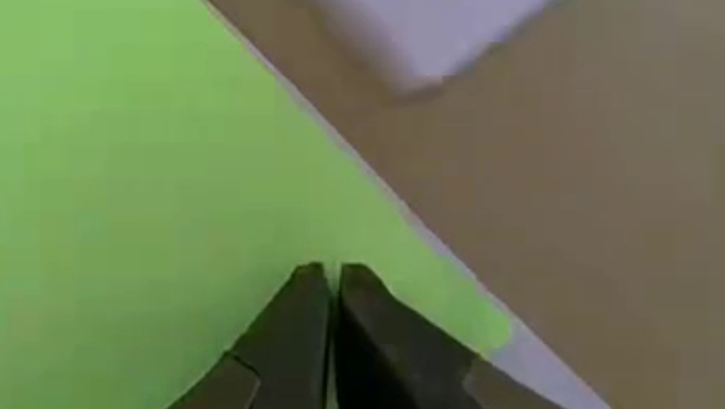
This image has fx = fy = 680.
| depth at the point at 533,263 | 4 inches. |
| Euclidean distance the point at 533,263 to the point at 717,59 | 2 inches. |
| lens-to-point at 554,166 distance | 4 inches. |
| distant one of the point at 719,19, the point at 260,374 | The point at 719,19. |
| the point at 526,137 z distance from camera | 4 inches. |
